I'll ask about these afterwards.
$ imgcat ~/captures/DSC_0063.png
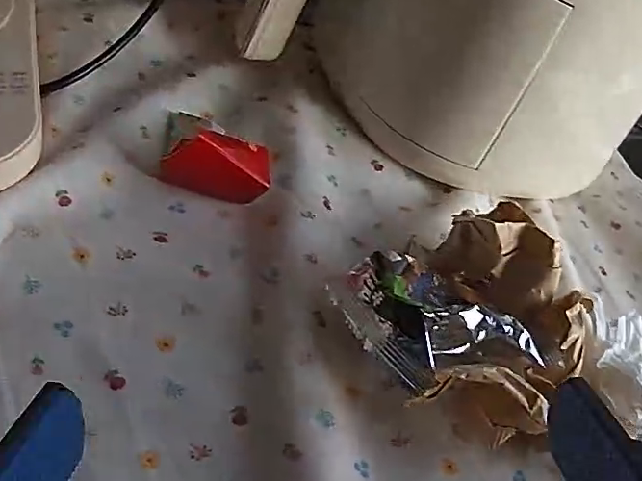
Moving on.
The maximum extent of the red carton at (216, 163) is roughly 2.0 inches.
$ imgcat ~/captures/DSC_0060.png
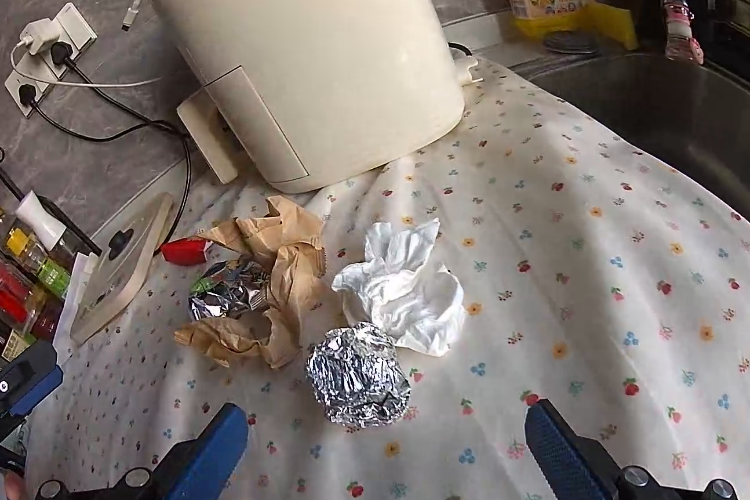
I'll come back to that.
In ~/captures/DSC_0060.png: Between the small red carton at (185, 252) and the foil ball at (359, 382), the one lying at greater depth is the small red carton.
